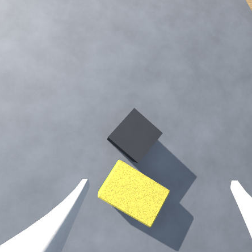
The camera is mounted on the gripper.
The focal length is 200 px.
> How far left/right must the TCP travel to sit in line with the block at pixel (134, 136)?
3.5 centimeters to the left
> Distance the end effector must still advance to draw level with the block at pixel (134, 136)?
~17.6 centimeters
